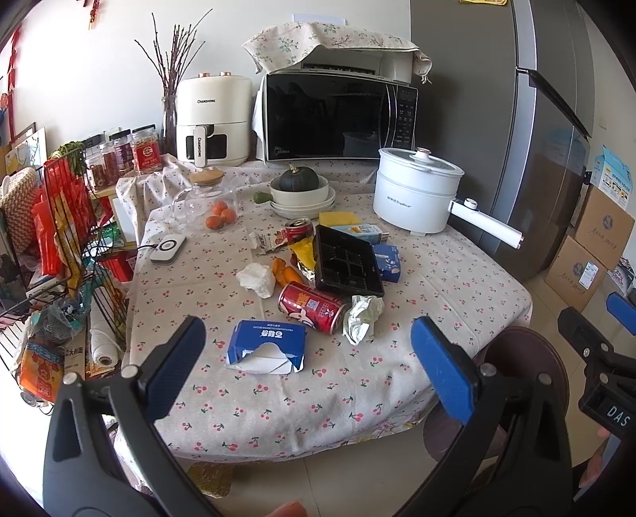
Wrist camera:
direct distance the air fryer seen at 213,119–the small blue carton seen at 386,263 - 58cm.
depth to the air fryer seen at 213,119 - 58cm.
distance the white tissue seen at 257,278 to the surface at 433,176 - 42cm.
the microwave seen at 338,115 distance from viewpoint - 59cm.
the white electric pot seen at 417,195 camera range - 51cm.
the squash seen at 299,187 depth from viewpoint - 58cm.
